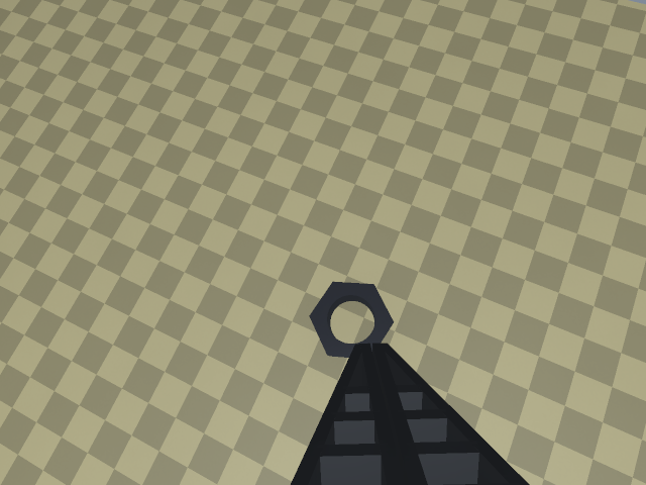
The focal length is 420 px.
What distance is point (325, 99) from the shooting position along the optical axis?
0.188 metres

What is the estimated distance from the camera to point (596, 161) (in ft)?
0.547

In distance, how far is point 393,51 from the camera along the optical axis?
19.1cm

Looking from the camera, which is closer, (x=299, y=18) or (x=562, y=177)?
(x=562, y=177)

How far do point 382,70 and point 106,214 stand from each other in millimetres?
139

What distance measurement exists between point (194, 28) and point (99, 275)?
128mm

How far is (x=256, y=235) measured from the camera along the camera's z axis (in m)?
0.172

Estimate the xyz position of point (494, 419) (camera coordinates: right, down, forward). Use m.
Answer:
(0.059, 0.061, 0.144)

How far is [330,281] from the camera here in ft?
0.537

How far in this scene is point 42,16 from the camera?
0.722 feet

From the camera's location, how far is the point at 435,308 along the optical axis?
157mm

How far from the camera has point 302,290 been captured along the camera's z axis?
0.164 metres

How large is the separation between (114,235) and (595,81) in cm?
21.5

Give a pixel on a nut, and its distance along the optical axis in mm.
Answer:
(340, 297), 148 mm

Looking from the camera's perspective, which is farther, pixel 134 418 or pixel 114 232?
pixel 114 232

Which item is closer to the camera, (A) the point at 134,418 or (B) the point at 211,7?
(A) the point at 134,418

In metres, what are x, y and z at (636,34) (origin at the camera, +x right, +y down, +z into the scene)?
(0.136, -0.090, 0.181)

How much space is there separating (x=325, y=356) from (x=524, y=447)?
0.242 ft
